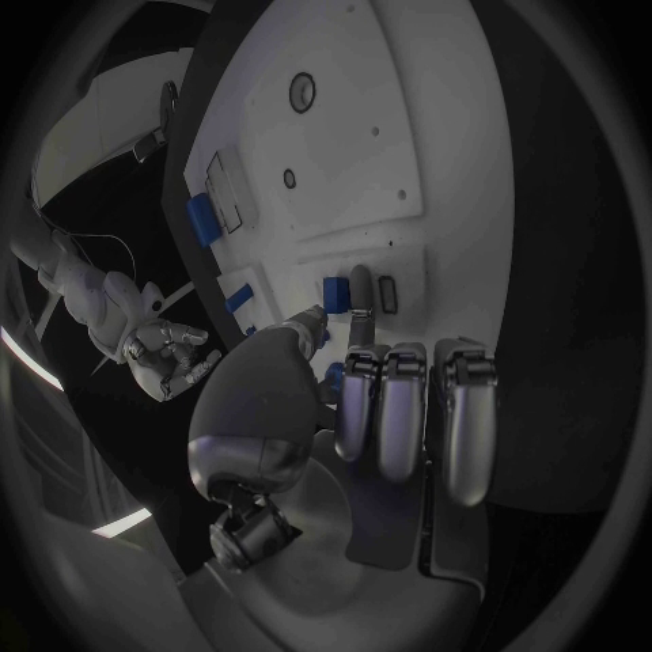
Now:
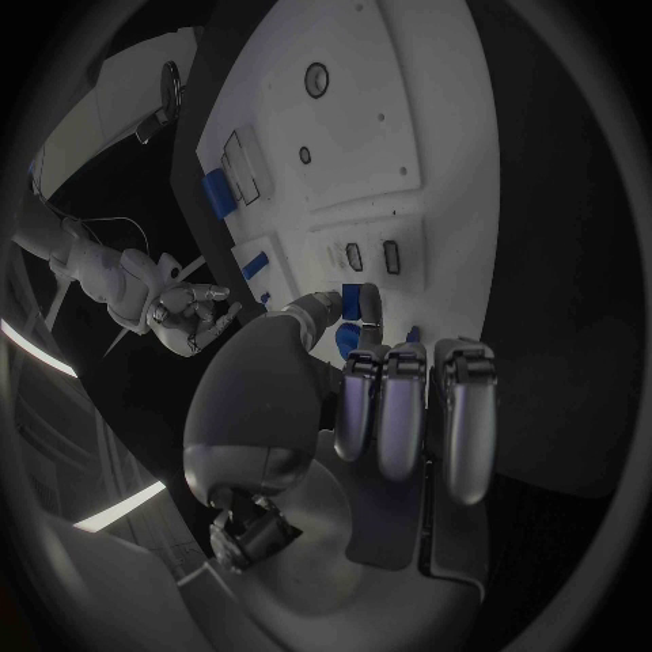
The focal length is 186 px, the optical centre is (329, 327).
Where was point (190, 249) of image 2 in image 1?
[181, 273]
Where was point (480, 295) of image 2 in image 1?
[487, 333]
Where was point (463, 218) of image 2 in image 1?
[471, 248]
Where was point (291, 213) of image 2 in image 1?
[276, 244]
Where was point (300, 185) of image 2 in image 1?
[285, 212]
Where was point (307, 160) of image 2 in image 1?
[292, 185]
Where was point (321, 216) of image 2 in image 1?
[308, 247]
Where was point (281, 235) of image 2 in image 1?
[267, 267]
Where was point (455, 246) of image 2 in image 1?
[461, 281]
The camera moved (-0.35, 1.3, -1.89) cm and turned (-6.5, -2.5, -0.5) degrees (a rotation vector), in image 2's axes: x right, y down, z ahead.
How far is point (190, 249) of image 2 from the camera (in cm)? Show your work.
Same point in image 1: (181, 273)
Lens distortion: too large to triangulate
Depth ≈ 106.6 cm
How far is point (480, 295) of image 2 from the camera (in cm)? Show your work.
Same point in image 1: (487, 333)
Lens distortion: too large to triangulate
Depth ≈ 11.1 cm
